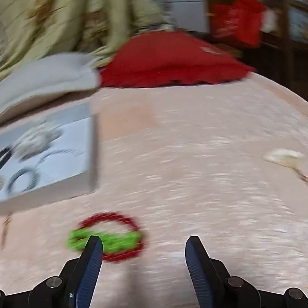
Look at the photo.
Q1. What is the true 3D distance from pixel (x=16, y=283) to pixel (x=231, y=165)?
1. 280 millimetres 2. 406 millimetres
A1. 1

Q2. Let me know the depth of pixel (x=235, y=278).
1. 71 millimetres 2. 26 millimetres 3. 16 millimetres 4. 43 millimetres
A2. 1

Q3. Roughly how much farther back than pixel (x=262, y=254) is pixel (x=122, y=74)?
1. 164 millimetres 2. 350 millimetres
A3. 2

Q4. Estimate how far pixel (x=235, y=278) lies from pixel (x=262, y=254) in the physical scene.
1. 176 millimetres 2. 111 millimetres 3. 70 millimetres 4. 279 millimetres
A4. 2

Q5. Tell me: pixel (x=302, y=77) or pixel (x=231, y=165), which is nearer the camera?
1. pixel (x=302, y=77) 2. pixel (x=231, y=165)
A5. 2

Q6. How far does the camera sit from pixel (x=10, y=105)?
1. 716 millimetres 2. 427 millimetres
A6. 2

Q7. How far back from the lens is pixel (x=16, y=283)?
1. 326 millimetres 2. 152 millimetres
A7. 2

